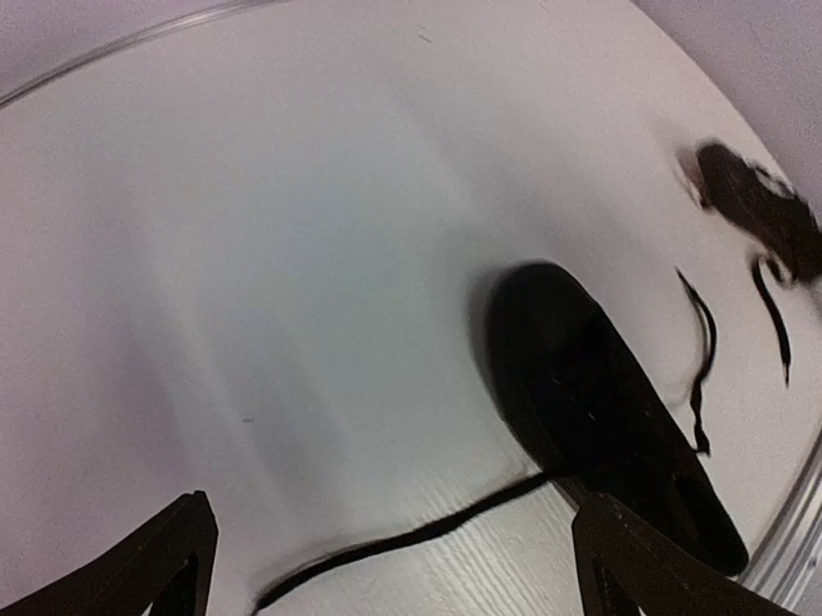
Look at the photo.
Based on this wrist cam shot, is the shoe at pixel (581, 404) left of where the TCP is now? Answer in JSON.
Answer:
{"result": false}
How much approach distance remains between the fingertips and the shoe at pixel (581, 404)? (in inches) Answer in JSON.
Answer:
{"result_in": 4.8}
